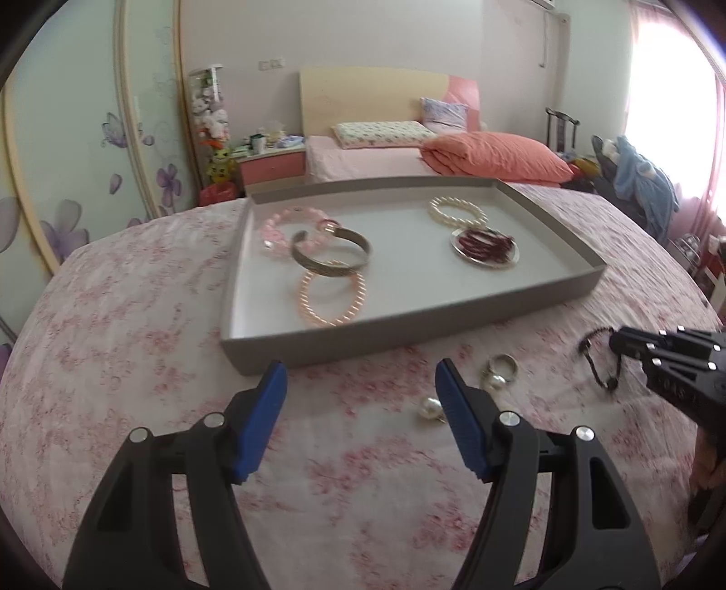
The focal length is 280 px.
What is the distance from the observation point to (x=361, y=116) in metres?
1.80

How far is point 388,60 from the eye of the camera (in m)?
1.57

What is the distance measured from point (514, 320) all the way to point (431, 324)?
0.262 ft

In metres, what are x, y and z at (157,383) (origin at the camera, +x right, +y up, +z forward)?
(-0.140, -0.060, 0.146)

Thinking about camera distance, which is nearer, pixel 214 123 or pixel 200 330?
pixel 200 330

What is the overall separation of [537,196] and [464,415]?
462 mm

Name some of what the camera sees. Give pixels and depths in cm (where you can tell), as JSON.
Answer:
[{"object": "pearl ring", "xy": [499, 372]}, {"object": "grey tray", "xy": [409, 336], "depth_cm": 16.7}, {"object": "pearl earring", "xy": [430, 407], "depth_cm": 13.6}]

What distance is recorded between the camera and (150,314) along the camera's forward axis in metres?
0.19

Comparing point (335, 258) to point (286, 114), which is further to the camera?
point (286, 114)

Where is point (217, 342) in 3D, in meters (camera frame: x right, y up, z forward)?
(-0.101, -0.032, 0.175)

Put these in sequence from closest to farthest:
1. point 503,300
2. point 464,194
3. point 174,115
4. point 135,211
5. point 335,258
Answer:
point 503,300, point 335,258, point 464,194, point 135,211, point 174,115

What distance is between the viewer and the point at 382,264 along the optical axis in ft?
0.77

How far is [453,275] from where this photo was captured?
0.23 metres

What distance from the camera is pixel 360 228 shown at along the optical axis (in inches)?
10.86

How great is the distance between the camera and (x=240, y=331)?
0.17 m

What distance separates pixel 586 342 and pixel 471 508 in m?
0.16

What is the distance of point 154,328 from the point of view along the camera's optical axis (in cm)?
18.1

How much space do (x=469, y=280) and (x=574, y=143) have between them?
9.591 feet
